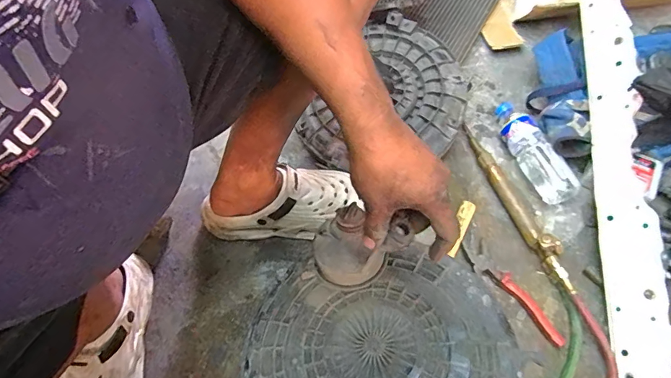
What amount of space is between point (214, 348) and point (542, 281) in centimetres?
53.2

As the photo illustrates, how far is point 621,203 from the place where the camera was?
671 mm

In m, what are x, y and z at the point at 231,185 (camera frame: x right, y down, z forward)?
(-0.163, -0.006, 0.653)

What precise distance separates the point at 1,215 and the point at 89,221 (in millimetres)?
49

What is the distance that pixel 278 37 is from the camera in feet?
1.162

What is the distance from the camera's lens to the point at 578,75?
30.68 inches

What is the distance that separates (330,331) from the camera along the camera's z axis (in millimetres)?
480

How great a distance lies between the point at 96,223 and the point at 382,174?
228 mm

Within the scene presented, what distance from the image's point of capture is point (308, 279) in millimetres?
531

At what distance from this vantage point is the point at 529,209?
2.405ft

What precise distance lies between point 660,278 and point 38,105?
76.5 cm

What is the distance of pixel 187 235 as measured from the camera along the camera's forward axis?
2.422ft

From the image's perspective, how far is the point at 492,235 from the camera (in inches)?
28.40

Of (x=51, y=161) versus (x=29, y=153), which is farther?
(x=51, y=161)

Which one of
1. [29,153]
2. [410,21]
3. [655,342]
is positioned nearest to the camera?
[29,153]

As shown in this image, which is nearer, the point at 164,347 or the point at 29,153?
the point at 29,153

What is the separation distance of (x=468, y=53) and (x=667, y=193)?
46.6cm

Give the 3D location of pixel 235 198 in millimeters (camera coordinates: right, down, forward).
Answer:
(-158, 14, 660)

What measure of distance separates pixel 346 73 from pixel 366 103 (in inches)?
1.17

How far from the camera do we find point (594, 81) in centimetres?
75.6

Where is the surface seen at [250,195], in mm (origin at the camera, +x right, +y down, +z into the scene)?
(-133, 11, 653)

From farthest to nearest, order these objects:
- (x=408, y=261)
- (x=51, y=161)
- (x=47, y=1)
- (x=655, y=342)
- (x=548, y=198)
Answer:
(x=548, y=198) > (x=655, y=342) > (x=408, y=261) > (x=51, y=161) > (x=47, y=1)
